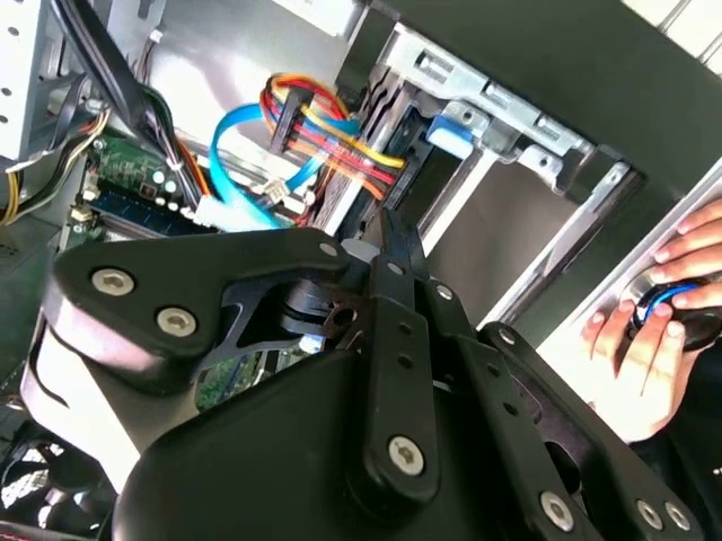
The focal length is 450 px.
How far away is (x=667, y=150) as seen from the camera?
0.498 ft

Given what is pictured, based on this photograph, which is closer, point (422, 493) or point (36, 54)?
point (422, 493)

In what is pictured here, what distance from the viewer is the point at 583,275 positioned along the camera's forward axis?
0.581 feet

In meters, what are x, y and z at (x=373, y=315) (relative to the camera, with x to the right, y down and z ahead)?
(0.003, 0.010, 0.093)

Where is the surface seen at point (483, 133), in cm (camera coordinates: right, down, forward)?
(4.5, -4.9, 16.2)

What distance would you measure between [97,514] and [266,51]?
13.61 inches

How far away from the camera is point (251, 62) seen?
29.2 centimetres

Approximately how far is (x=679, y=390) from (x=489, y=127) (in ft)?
1.155

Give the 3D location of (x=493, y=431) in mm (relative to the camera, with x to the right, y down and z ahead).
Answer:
(23, 28, 77)

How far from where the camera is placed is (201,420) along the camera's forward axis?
0.063m

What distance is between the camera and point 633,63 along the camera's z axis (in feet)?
0.450

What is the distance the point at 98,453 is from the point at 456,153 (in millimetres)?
140

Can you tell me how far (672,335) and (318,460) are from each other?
0.394 m

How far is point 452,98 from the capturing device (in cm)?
14.7

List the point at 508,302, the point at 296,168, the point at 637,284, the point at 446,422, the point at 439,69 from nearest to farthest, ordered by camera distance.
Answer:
the point at 446,422
the point at 439,69
the point at 508,302
the point at 296,168
the point at 637,284

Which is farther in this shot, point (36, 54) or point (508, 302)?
point (508, 302)

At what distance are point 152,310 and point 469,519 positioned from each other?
0.192 ft

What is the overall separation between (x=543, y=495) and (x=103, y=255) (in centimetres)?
8.0

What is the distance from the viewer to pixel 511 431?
77mm

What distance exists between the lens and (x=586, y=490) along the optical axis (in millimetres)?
89

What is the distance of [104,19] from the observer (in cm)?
22.4

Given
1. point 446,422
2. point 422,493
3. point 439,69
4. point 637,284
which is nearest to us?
point 422,493

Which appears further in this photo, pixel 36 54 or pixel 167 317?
pixel 36 54
